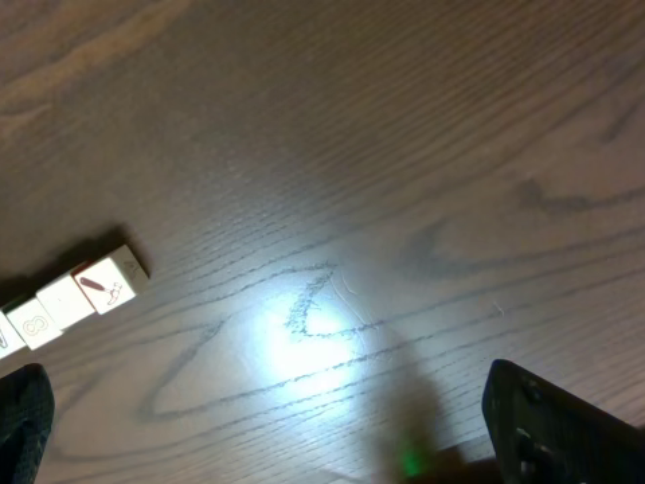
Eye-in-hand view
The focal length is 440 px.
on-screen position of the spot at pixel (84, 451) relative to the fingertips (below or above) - Below.
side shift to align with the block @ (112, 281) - Left by 9.4 centimeters.
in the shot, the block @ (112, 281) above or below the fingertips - Above.
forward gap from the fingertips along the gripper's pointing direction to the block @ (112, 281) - 16.7 centimeters.
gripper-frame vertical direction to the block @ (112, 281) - Down.
